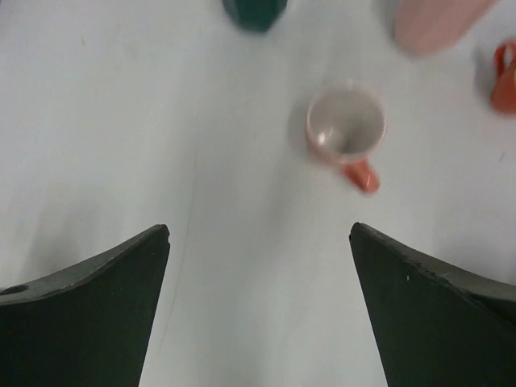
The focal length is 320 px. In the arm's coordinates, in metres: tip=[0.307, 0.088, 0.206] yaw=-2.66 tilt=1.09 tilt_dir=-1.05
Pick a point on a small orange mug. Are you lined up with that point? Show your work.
Small orange mug: pixel (504, 93)
Going straight down, the gripper lands at: (274, 246)
Gap right in the picture ~ 0.241 m
Gap up in the picture ~ 0.153 m
Picture right, in the arm's axes = (cos(yaw), sin(yaw)) = (cos(-2.66), sin(-2.66)) = (-0.886, -0.463)
Picture up, in the arm's axes = (-sin(yaw), cos(yaw)) = (0.463, -0.886)
Move = gap right * picture right + gap up * picture up = 0.241 * (-0.886, -0.463) + 0.153 * (0.463, -0.886) = (-0.143, -0.247) m
Goal = tip + move = (0.307, 0.088) + (-0.143, -0.247) = (0.164, -0.159) m
Distance to move = sqrt((-0.143)**2 + (-0.247)**2) = 0.285 m
Lined up (within 0.02 m)? 0.285 >= 0.02, so no
